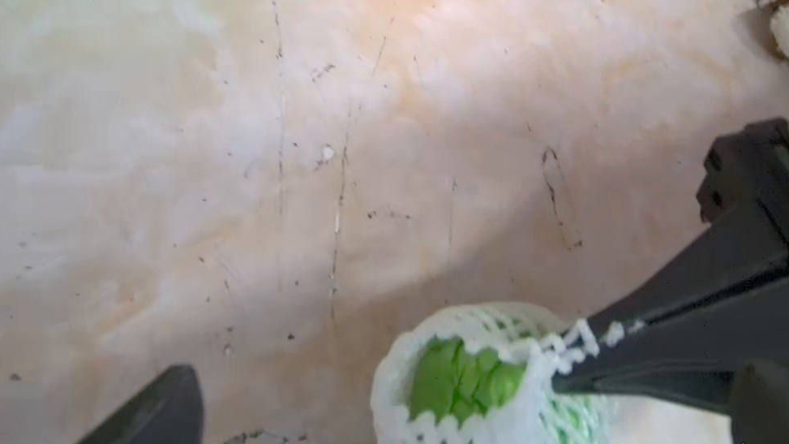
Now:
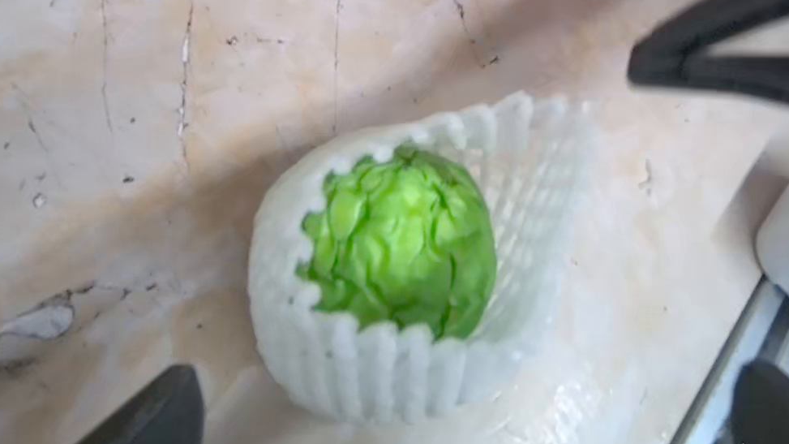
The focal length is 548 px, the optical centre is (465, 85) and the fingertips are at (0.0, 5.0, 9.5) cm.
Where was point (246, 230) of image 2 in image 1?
[374, 389]
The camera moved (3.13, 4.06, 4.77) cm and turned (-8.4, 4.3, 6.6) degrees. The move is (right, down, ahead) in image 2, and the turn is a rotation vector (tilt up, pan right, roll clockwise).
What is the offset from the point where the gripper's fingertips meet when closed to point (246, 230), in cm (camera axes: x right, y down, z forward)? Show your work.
In image 1: (374, 389)
Lens distortion: small
Without the rotation = (374, 389) rotated by (8.4, -4.3, -6.6) degrees = (368, 304)
Shift in x = 368 - 246 = 122 px
Pixels from centre = 368 - 465 = -97 px
Depth = (focal length * move right - pixels from centre * move ahead) / shift = (548 * 3.13 - (-97) * 4.77) / 122 = (1715.24 - (-462.69)) / 122 = 2177.93 / 122 = 17.9 cm
Right of the camera ~ -7.2 cm
Down from the camera ~ 4.4 cm
Offset = (right, down, depth) - fingertips = (-7.2, 4.4, 17.9) - (0.0, 5.0, 9.5) = (-7.2, -0.6, 8.4) cm
If I closed now, would that point be between the fingertips? no
